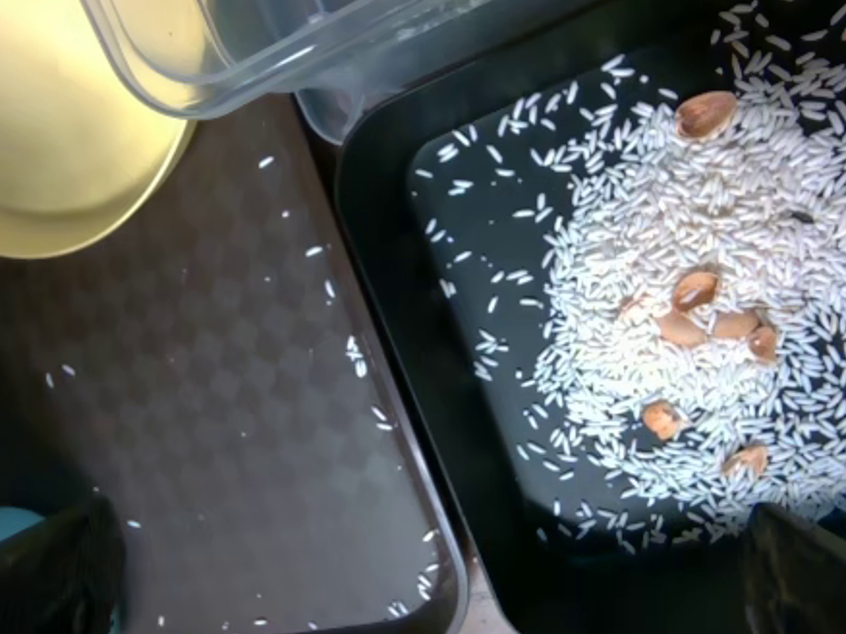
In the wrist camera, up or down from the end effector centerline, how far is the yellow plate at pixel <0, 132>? Up by 3.7 cm
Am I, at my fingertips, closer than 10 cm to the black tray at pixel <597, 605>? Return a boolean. False
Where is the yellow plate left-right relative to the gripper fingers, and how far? Left by 17.5 cm
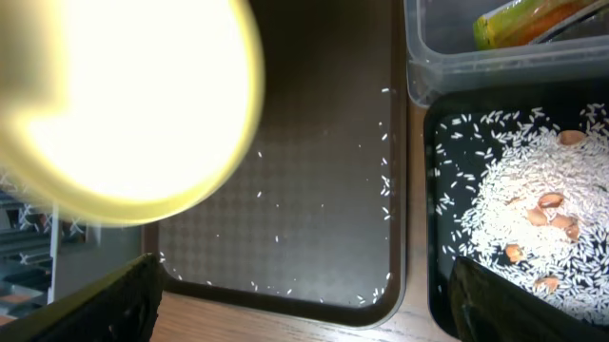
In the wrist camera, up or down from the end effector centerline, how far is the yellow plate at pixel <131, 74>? Up by 4.5 cm
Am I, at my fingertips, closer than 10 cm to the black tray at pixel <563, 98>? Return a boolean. False
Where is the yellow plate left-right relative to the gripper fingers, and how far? Left by 10.9 cm
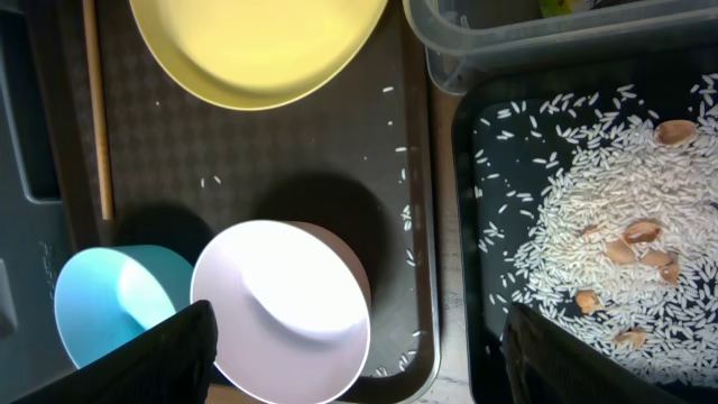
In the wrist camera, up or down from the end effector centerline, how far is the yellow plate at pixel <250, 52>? Up by 6.1 cm
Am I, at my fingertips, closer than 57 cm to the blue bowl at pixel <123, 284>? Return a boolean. True
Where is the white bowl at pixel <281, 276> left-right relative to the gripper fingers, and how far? Left by 5.4 cm
